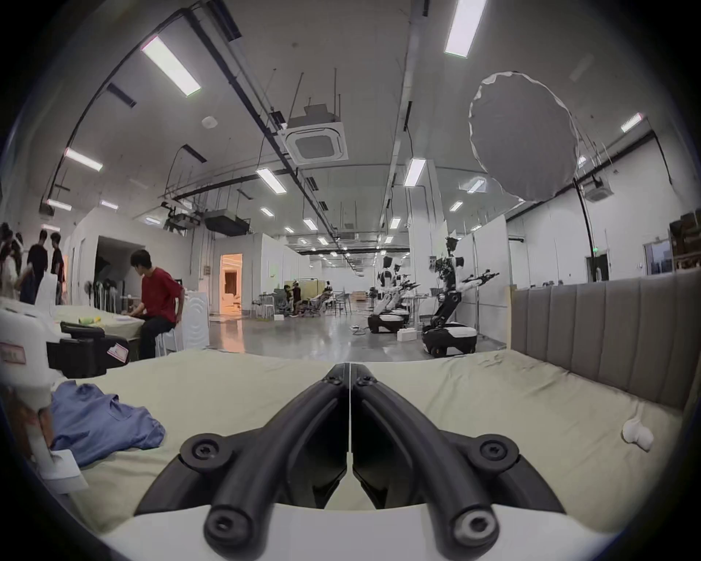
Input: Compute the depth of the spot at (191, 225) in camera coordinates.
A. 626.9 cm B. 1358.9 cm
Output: A.
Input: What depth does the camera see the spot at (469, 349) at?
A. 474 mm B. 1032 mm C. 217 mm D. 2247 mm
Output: D.
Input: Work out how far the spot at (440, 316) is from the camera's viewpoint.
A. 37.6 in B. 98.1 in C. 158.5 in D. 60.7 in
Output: B.
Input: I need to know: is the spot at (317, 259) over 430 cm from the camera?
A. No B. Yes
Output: B.
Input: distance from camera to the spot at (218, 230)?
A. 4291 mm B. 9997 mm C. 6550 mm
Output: C.
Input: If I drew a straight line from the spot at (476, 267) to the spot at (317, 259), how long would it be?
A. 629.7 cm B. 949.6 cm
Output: A.
